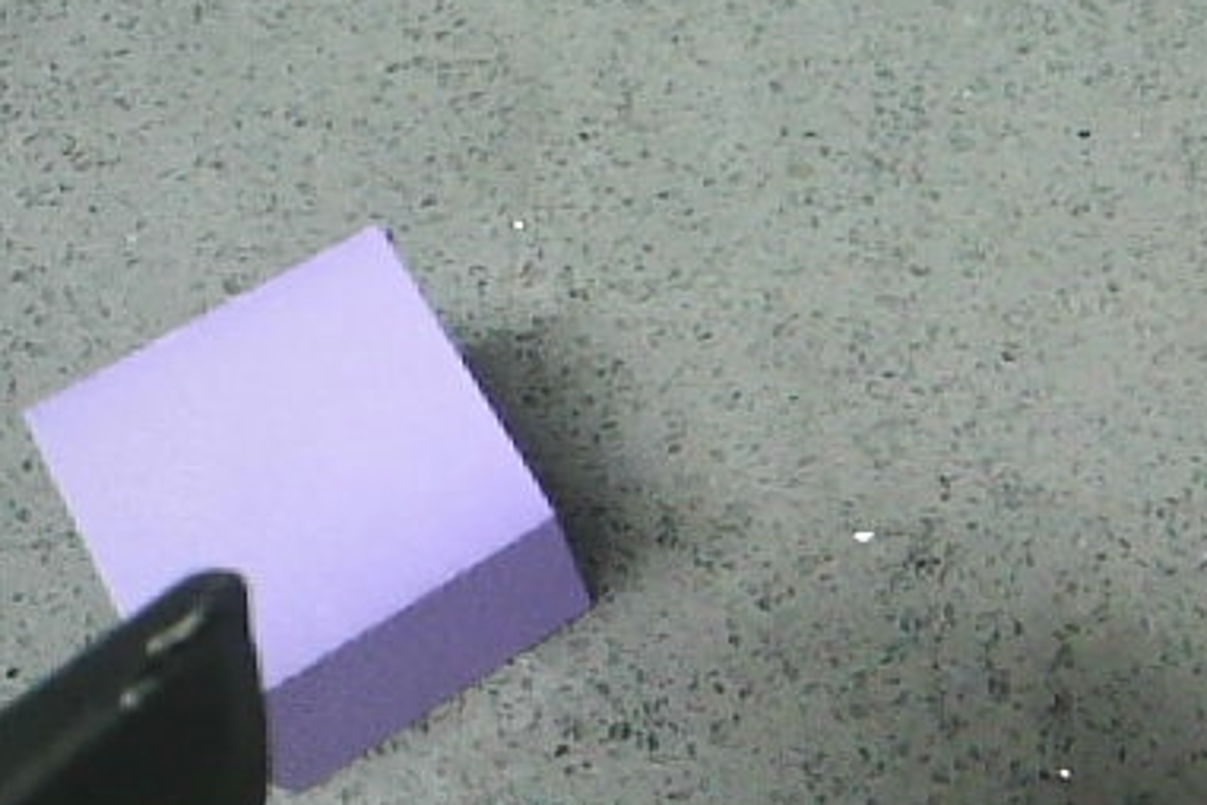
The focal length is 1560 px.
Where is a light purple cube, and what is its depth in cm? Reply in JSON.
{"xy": [308, 445], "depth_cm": 24.2}
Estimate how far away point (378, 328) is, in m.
0.25
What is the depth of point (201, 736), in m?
0.10
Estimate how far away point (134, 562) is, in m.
0.23
